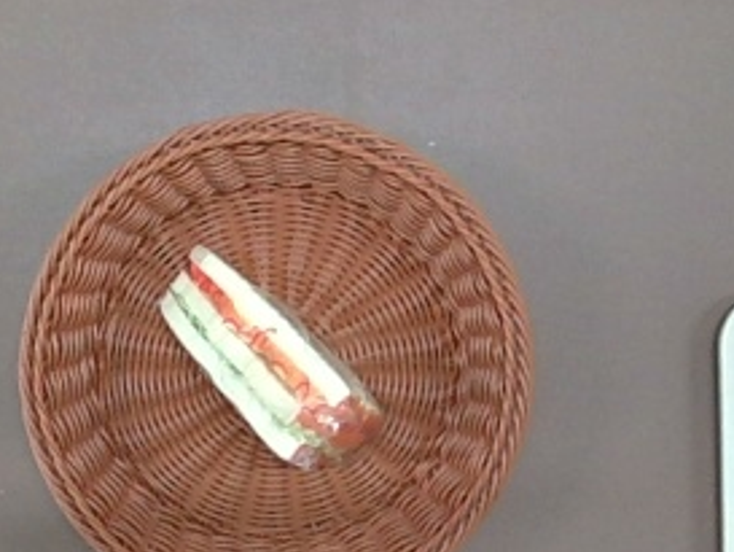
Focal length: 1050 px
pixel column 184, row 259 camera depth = 59.5 centimetres
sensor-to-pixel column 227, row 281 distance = 56.6 centimetres
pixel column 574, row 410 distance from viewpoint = 63.7 centimetres
